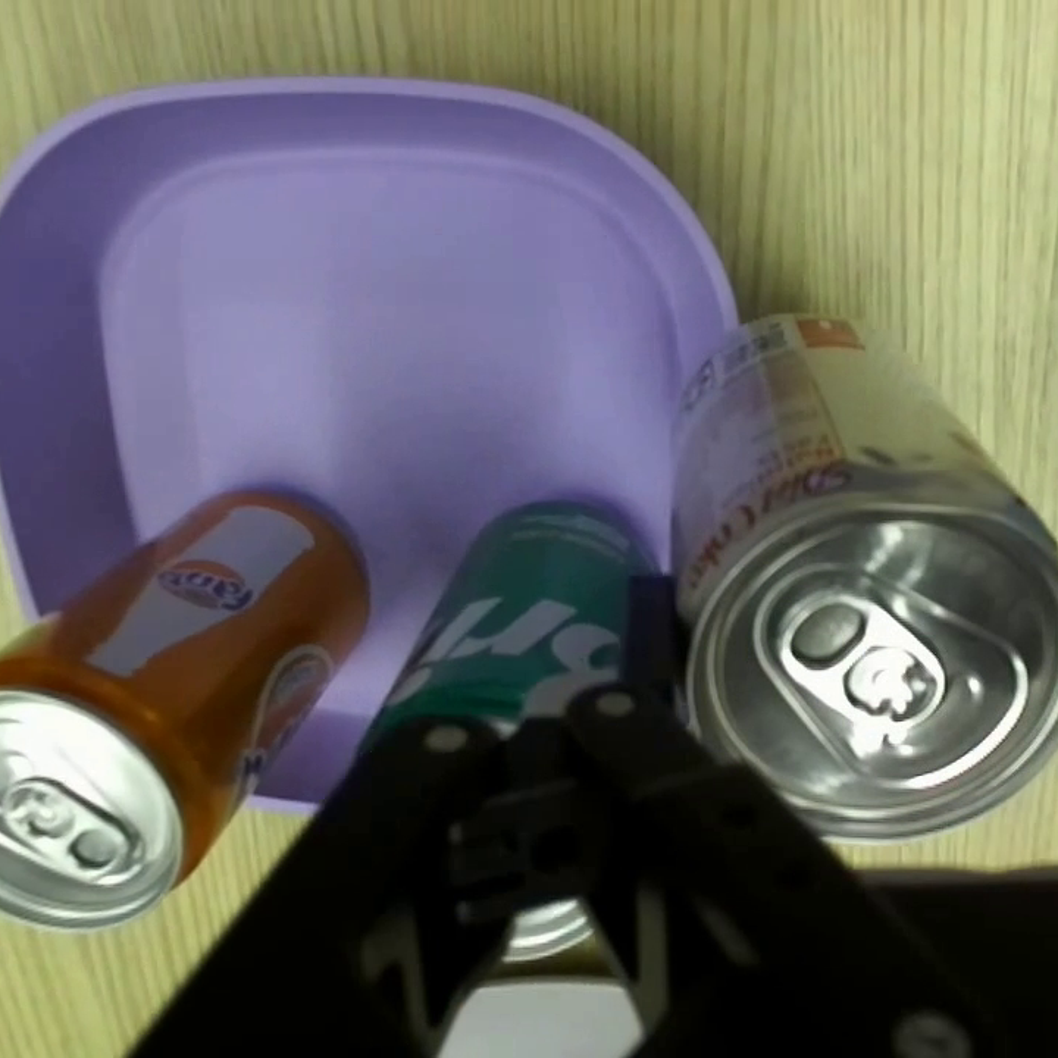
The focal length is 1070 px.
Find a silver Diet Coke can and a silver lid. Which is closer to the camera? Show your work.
Silver Diet Coke can: pixel (879, 597), depth ≈ 14.5 cm
Silver lid: pixel (43, 810), depth ≈ 20.0 cm
Comparison: 14.5 < 20.0
Closer to the camera: silver Diet Coke can
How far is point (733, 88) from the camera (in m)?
0.250
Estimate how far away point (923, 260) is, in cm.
26.0
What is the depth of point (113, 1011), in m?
0.360
